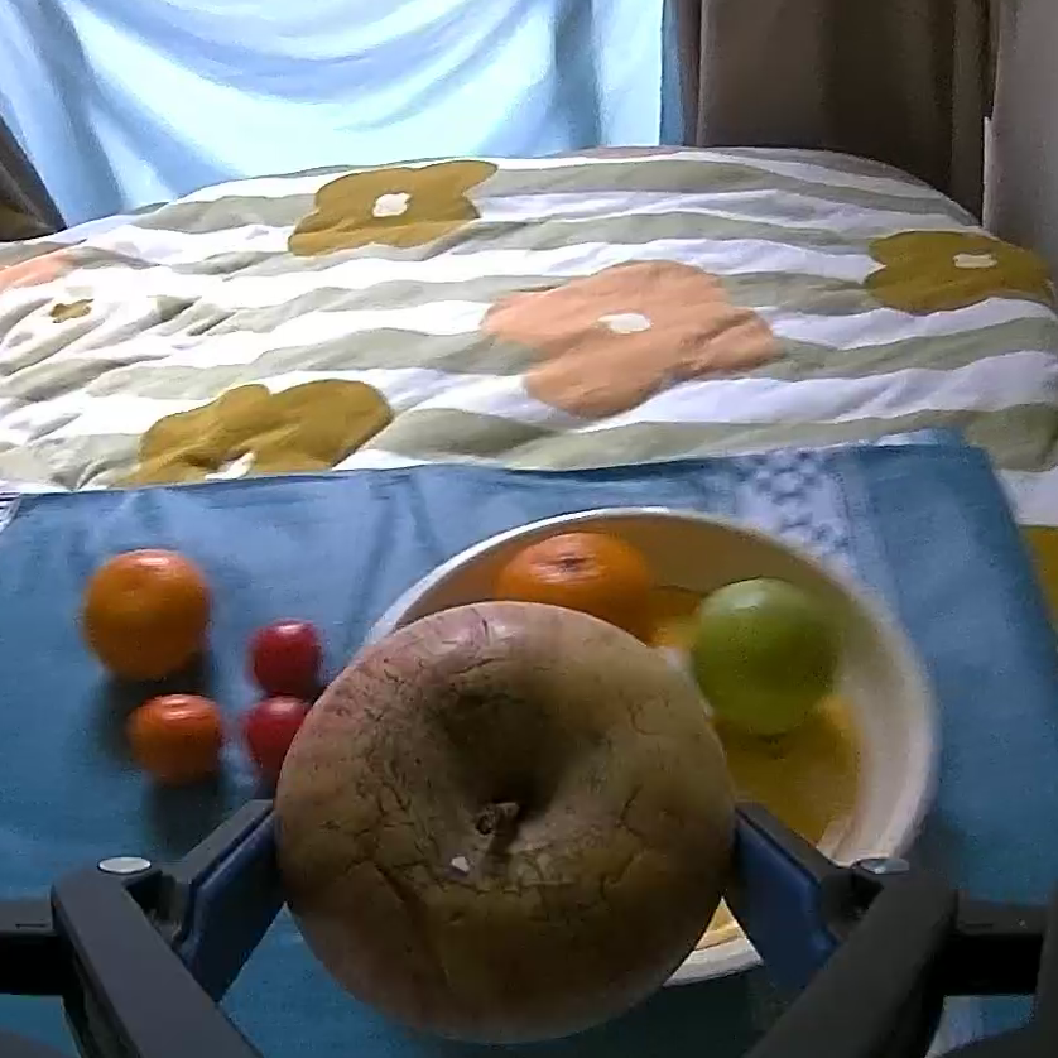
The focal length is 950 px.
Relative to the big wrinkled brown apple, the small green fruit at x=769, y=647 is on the right in the image.
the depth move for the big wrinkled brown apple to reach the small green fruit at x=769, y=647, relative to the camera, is farther
